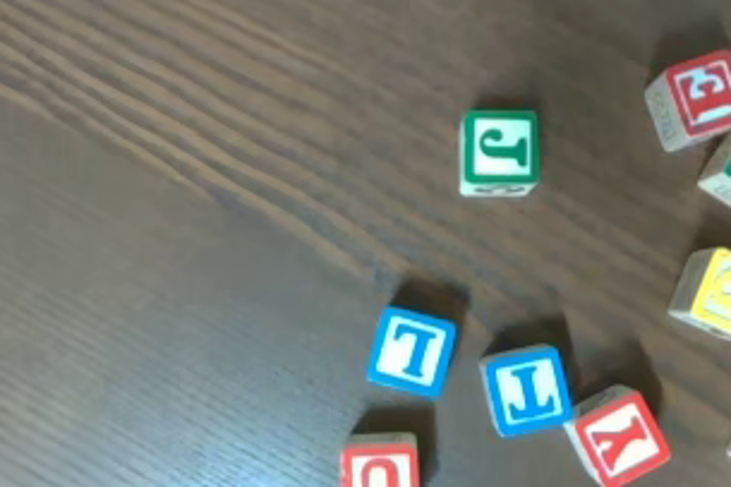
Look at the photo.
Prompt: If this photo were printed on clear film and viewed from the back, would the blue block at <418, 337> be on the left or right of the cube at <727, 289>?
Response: Right

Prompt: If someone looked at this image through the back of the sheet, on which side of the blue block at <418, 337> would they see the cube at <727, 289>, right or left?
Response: Left

